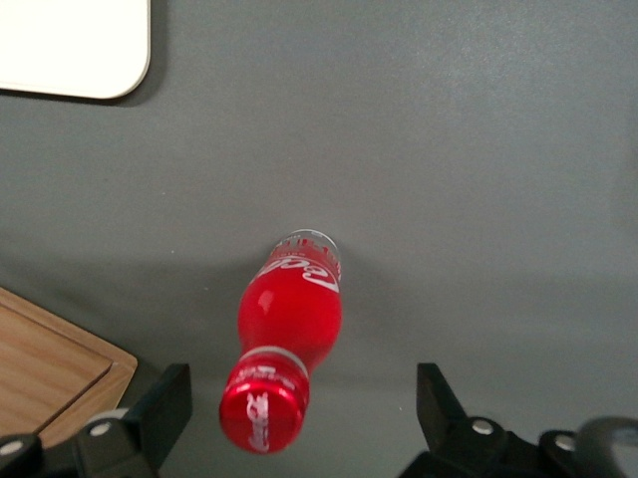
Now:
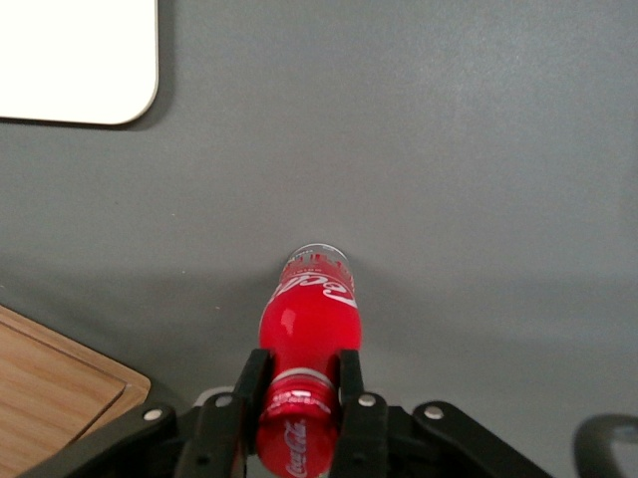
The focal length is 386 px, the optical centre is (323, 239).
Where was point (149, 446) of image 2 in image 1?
on the gripper
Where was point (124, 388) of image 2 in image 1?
[110, 366]
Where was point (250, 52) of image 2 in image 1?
[245, 29]
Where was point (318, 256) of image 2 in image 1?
[305, 241]
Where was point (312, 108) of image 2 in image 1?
[306, 88]
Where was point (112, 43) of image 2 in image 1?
[103, 15]
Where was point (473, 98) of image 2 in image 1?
[468, 83]
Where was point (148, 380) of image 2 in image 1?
[135, 359]
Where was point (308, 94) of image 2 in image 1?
[302, 74]
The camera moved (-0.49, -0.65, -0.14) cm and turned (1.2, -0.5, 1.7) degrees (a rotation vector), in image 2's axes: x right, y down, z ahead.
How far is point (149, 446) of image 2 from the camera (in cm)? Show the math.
Same point in image 1: it moves with the camera, so can't triangulate
Estimated depth ≈ 9.7 cm
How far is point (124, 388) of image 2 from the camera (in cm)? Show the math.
Same point in image 1: (110, 366)
Lens distortion: small
Corrected for the turn = (110, 366) rotated by (-1.2, 0.5, -1.7) degrees = (117, 381)
Disparity in x = 117 - 124 = -7 px, too small to triangulate
Estimated depth ≈ 28.9 cm
